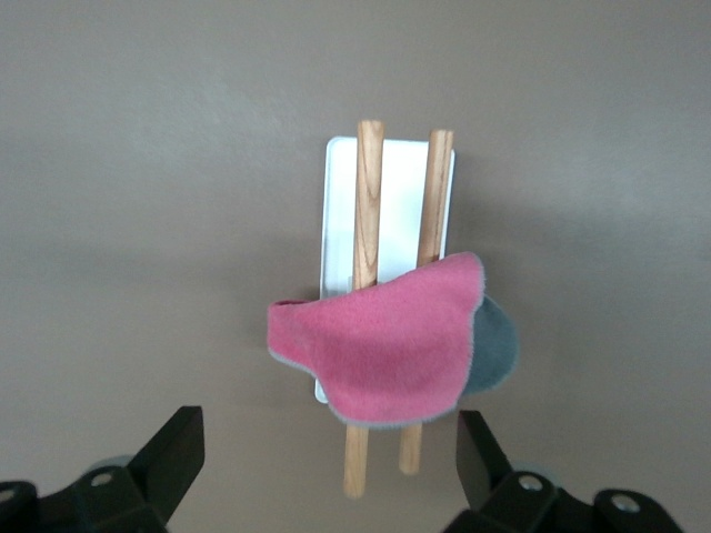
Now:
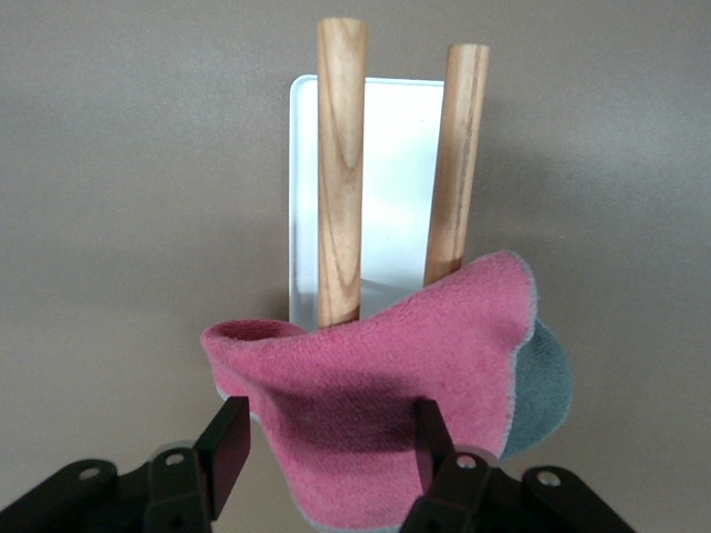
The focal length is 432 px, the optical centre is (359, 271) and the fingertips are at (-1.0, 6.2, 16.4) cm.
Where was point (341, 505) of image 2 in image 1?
[363, 404]
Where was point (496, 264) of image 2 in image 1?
[459, 258]
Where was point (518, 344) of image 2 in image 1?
[473, 308]
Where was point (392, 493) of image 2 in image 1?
[395, 397]
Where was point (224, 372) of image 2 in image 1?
[280, 334]
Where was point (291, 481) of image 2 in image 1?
[331, 391]
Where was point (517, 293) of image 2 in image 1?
[471, 275]
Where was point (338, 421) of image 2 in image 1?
[363, 346]
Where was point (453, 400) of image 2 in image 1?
[433, 339]
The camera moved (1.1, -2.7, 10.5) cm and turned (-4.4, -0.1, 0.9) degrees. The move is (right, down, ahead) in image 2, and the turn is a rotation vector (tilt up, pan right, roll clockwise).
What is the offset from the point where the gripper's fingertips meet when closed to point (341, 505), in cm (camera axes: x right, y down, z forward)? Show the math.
Same point in image 1: (363, 404)
Lens distortion: small
Without the rotation = (363, 404) rotated by (4.4, 0.1, -0.9) degrees = (365, 368)
Shift in y = 368 - 505 = -137 px
Pixels from centre = 368 - 271 = 97 px
Depth = (focal length * move down - pixels from centre * move ahead) / shift = (432 * (-2.7) - 97 * 10.5) / (-137) = (-1166.4 - 1018.5) / (-137) = -2184.9 / (-137) = 15.9 cm
Right of the camera = (x - centre x) * depth / focal length = (341 - 359) * 15.9 / 432 = -0.7 cm
Down from the camera = (y - centre y) * depth / focal length = (505 - 271) * 15.9 / 432 = 8.6 cm
From the fingertips = (right, down, depth) - fingertips = (-0.7, 8.6, 15.9) - (-1.0, 6.2, 16.4) = (0.3, 2.4, -0.5) cm
Would closing now pinch that exact spot? no
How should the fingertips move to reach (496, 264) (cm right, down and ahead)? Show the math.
Same point in image 1: (459, 258)
Lens distortion: small
Without the rotation = (459, 258) rotated by (4.4, 0.1, -0.9) degrees = (460, 223)
Shift in y = 223 - 264 = -41 px
Pixels from centre = 223 - 271 = -48 px
Depth = (focal length * move down - pixels from centre * move ahead) / shift = (432 * (-2.7) - (-48) * 10.5) / (-41) = (-1166.4 - (-504)) / (-41) = -662.4 / (-41) = 16.2 cm
Right of the camera = (x - centre x) * depth / focal length = (496 - 359) * 16.2 / 432 = 5.1 cm
Down from the camera = (y - centre y) * depth / focal length = (264 - 271) * 16.2 / 432 = -0.3 cm
From the fingertips = (right, down, depth) - fingertips = (5.1, -0.3, 16.2) - (-1.0, 6.2, 16.4) = (6.1, -6.5, -0.2) cm
Would closing now pinch that exact spot? no
